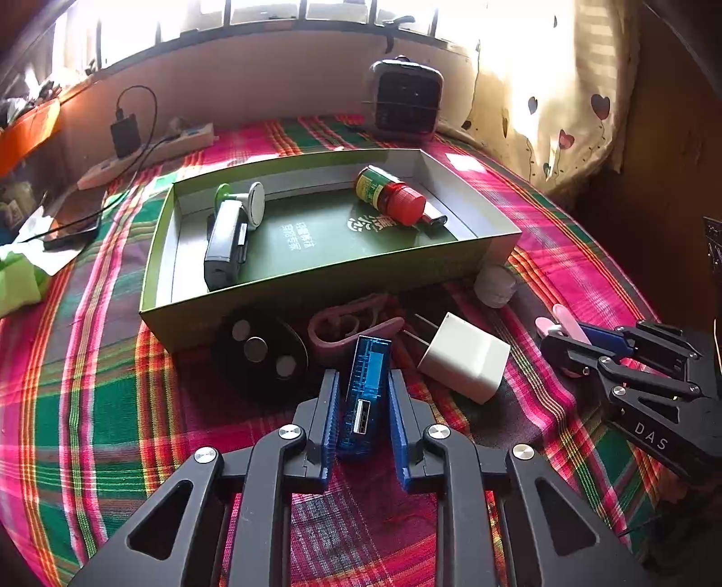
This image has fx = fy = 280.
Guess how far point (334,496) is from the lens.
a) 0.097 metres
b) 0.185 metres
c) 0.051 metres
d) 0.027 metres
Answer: a
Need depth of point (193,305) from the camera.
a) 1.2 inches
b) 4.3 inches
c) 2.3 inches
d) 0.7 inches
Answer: b
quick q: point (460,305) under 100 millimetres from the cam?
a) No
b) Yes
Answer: a
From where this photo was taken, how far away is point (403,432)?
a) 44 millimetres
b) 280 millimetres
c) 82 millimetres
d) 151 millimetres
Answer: c
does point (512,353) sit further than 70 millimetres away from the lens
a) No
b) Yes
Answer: b
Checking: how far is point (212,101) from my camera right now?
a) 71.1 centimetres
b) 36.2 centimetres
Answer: b
